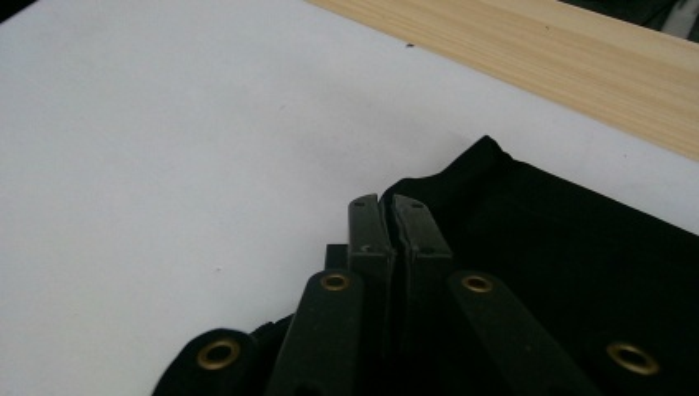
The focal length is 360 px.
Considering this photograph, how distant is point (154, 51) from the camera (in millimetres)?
179

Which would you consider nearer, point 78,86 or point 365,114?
point 365,114

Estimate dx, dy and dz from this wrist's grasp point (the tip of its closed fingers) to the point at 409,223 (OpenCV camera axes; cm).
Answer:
(0.6, 0.0, -2.6)

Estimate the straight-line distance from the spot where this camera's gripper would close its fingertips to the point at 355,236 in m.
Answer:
0.030

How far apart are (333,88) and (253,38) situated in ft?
0.180

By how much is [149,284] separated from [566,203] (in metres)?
0.136

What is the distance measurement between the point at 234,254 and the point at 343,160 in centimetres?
5.3

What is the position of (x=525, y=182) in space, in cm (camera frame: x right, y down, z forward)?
(5.4, -0.5, 11.0)

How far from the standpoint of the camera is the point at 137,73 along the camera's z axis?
17.2 centimetres

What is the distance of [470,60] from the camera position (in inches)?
7.43

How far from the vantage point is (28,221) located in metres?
0.138

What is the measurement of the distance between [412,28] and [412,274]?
17.3cm

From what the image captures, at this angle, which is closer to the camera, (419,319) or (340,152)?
(419,319)

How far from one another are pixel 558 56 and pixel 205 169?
0.597 ft

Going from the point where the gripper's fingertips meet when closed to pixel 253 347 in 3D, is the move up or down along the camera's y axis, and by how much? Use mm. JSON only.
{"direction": "down", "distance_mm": 17}

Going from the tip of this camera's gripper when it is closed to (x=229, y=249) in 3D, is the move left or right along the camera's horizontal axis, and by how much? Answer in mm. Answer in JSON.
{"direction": "left", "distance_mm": 51}

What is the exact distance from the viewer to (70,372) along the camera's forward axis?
11.1cm

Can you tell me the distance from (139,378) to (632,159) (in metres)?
0.182

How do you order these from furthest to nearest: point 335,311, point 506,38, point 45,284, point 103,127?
point 506,38 > point 103,127 > point 45,284 > point 335,311

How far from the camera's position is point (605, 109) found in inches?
6.56

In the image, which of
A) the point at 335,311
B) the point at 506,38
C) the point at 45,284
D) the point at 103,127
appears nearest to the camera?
the point at 335,311

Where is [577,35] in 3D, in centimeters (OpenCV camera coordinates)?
(12.3, -8.7, 19.1)

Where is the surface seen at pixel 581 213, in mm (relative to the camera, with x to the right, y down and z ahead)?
(65, 4, 100)

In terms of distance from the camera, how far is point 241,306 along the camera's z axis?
4.58 inches

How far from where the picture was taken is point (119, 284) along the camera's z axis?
12.3cm

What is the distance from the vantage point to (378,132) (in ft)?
0.473

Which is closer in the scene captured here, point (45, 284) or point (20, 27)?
point (45, 284)
